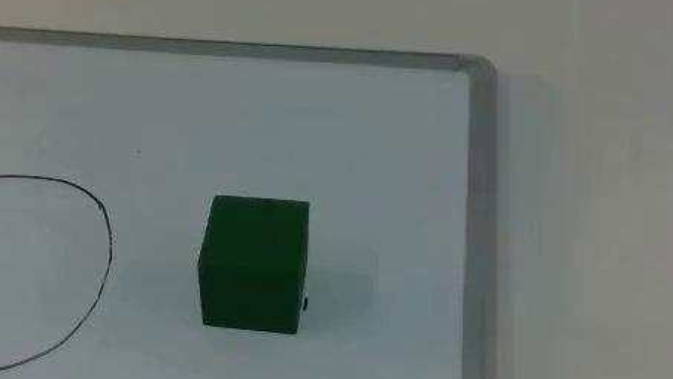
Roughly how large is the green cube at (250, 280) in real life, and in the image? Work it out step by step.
True span ≈ 6.6 cm
Edges: (246, 329), (259, 199)
Span in the image = √((259 − 246)² + (329 − 199)²) = 131 px
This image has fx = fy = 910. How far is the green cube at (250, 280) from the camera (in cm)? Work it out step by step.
Depth = focal length × true span ÷ span in the image = 910 × 6.6 ÷ 131 = 45.8 cm
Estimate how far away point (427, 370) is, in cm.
44.4
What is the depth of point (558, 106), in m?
0.570
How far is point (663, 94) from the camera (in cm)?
57.1
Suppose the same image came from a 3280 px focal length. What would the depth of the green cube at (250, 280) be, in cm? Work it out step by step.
Depth = focal length × true span ÷ span in the image = 3280 × 6.6 ÷ 131 = 165.3 cm
